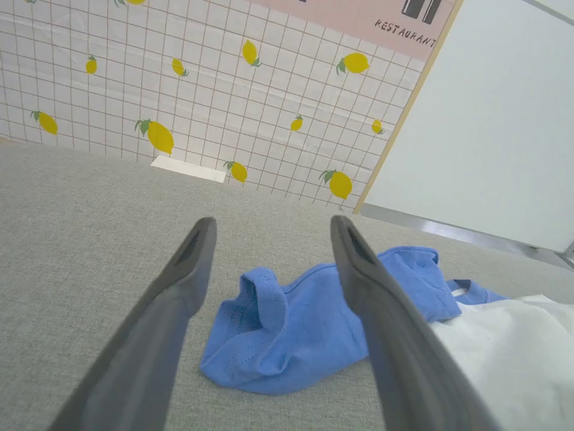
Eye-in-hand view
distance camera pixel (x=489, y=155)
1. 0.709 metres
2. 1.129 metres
2.
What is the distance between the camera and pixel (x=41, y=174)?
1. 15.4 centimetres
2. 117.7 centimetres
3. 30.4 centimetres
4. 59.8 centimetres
3.
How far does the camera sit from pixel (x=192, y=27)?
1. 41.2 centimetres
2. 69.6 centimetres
2.
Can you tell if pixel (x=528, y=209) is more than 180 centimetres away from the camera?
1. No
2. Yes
1.
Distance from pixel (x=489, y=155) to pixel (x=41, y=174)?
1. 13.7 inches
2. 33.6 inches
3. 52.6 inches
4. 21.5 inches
3.
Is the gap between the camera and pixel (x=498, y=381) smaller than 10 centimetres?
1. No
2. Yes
1.
